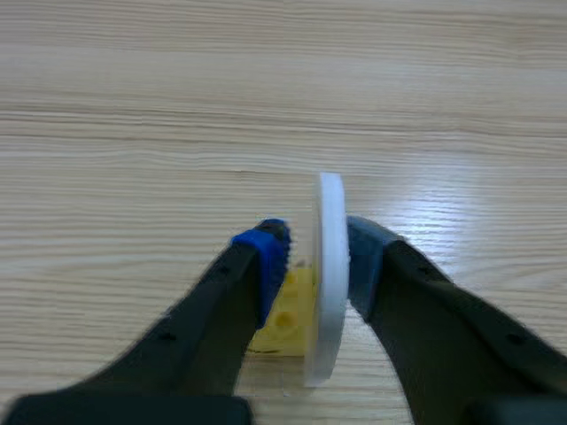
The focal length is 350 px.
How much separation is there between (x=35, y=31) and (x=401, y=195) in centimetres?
28.4

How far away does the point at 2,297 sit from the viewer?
152 millimetres

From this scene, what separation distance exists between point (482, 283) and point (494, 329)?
0.318 ft

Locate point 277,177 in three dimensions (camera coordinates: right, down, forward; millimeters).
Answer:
(-5, -23, 190)

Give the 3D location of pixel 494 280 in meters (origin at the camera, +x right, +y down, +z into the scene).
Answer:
(0.098, 0.029, 0.163)

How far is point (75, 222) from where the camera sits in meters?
0.172

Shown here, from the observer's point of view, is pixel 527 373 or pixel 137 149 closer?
pixel 527 373

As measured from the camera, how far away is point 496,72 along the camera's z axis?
0.804 ft

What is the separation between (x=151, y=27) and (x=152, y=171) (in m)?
0.141

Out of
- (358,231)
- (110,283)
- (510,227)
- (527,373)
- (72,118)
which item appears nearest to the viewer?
(527,373)

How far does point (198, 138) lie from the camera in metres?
0.203

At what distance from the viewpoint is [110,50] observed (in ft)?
0.799

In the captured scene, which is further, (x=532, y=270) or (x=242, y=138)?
(x=242, y=138)

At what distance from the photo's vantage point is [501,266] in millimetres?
167

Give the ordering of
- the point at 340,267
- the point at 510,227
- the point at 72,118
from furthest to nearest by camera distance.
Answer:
1. the point at 72,118
2. the point at 510,227
3. the point at 340,267

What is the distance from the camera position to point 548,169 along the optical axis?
200mm

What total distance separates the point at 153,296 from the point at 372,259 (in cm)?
9.7

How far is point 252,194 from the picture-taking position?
0.184 meters

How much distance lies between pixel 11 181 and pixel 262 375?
167mm

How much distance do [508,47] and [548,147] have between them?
0.103 metres

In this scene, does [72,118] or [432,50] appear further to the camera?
[432,50]

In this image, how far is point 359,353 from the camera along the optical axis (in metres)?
0.144

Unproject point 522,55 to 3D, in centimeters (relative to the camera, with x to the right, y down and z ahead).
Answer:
(17.6, -12.3, 25.7)
